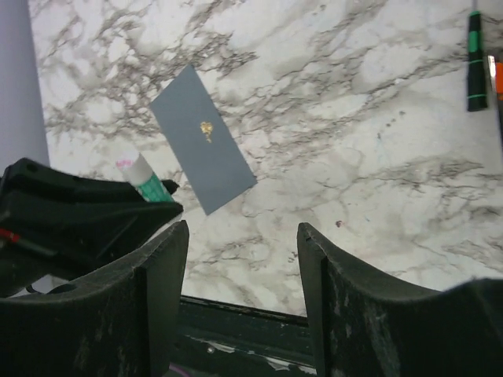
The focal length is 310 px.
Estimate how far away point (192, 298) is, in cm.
55.0
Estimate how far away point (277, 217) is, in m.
0.449
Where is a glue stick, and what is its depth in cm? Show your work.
Location: (137, 172)
Opposite edges: (124, 153), (157, 201)
Size in the image = sqrt((157 - 124)^2 + (201 - 153)^2) = 58 px
Real size: about 4.6 cm
Distance = focal length * real size / size in the image = 310 * 4.6 / 58 = 24.6 cm
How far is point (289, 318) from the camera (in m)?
0.461
